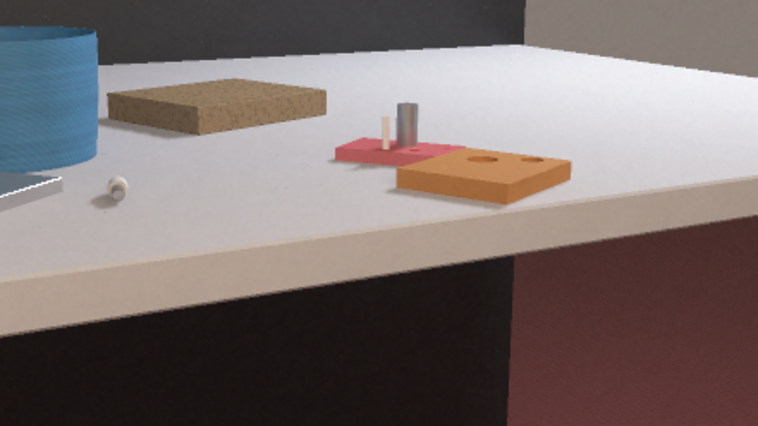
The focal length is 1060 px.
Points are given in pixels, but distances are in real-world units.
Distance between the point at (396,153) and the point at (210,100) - 22.4 centimeters
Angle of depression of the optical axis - 14 degrees
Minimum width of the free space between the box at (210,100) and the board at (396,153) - 14.0 centimeters
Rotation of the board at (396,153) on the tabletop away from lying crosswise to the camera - 24 degrees
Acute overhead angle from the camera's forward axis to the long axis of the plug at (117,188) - 14 degrees
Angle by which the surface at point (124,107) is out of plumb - 0 degrees
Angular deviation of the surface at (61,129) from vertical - 5 degrees
